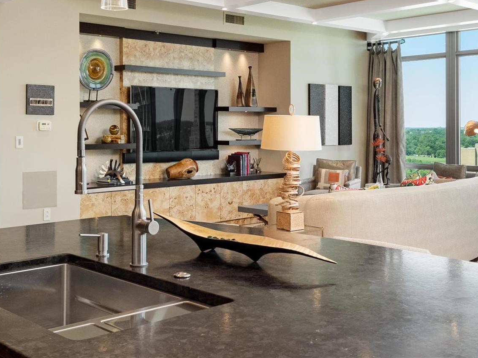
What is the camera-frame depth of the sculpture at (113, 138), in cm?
800.5
